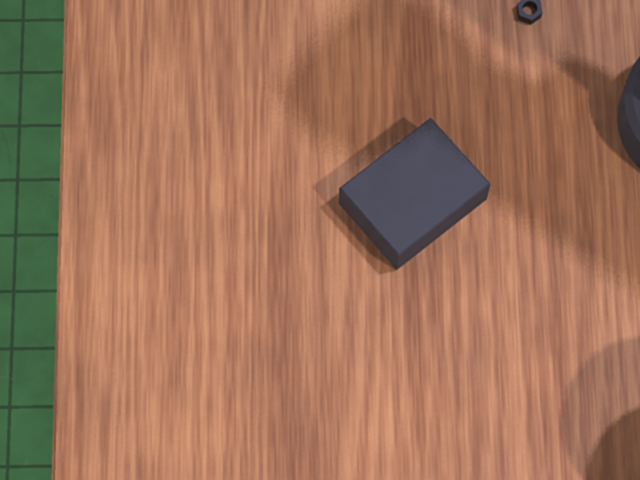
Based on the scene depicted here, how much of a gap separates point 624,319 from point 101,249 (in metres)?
0.279

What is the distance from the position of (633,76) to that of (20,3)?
886 millimetres

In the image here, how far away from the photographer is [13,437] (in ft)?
5.601

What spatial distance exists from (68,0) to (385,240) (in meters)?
0.230

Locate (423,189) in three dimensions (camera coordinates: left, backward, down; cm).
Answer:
(-5.4, -106.4, -2.6)

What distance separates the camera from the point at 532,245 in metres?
1.081

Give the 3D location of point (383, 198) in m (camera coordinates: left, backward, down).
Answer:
(-0.033, -1.062, -0.022)

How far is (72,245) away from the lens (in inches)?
42.52

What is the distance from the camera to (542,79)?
43.78 inches

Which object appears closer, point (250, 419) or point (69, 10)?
point (250, 419)

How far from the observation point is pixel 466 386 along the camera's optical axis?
3.465 feet

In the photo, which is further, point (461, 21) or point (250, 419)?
point (461, 21)

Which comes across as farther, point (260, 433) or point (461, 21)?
point (461, 21)

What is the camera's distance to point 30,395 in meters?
1.719

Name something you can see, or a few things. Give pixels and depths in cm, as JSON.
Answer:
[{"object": "nut", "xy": [527, 17], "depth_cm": 111.6}]

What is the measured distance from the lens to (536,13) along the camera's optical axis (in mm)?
1117

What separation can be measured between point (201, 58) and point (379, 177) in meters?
0.127

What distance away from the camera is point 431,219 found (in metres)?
1.058
